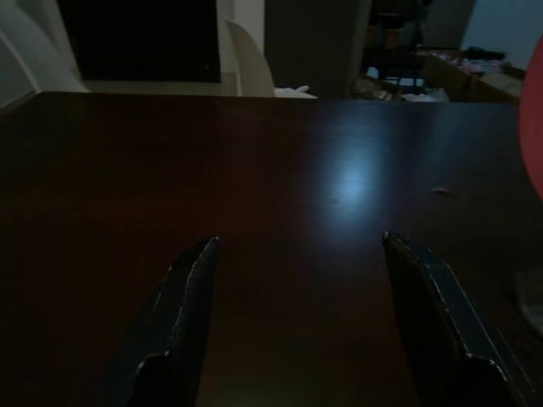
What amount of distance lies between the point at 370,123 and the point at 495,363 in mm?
413

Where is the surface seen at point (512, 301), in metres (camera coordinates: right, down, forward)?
(0.152, 0.062, 0.220)

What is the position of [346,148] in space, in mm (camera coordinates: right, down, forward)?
(81, -62, 387)

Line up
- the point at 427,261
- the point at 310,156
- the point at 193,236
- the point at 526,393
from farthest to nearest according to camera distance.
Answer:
the point at 310,156 → the point at 193,236 → the point at 427,261 → the point at 526,393

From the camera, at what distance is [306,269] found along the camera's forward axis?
0.24 m

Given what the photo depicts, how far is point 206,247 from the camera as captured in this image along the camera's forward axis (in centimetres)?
9.7

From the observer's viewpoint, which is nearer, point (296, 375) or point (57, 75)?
point (296, 375)

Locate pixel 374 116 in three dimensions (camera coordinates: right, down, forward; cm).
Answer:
(13.5, -11.7, 46.3)

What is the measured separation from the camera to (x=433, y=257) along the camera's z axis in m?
0.09

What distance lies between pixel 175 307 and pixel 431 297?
55 mm

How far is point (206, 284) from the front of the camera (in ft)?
0.30

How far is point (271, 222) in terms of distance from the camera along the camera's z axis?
275 mm

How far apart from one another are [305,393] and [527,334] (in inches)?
5.45

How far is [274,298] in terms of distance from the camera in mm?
217

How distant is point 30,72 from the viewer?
32.75 inches

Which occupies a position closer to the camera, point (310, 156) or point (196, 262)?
point (196, 262)

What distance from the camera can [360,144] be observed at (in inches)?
15.65

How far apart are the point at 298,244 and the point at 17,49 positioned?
94.1 cm

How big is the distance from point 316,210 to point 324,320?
0.352 feet

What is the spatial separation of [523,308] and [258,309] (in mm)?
166

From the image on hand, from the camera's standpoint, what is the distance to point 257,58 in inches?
35.23

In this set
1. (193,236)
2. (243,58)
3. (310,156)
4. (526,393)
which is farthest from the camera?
(243,58)
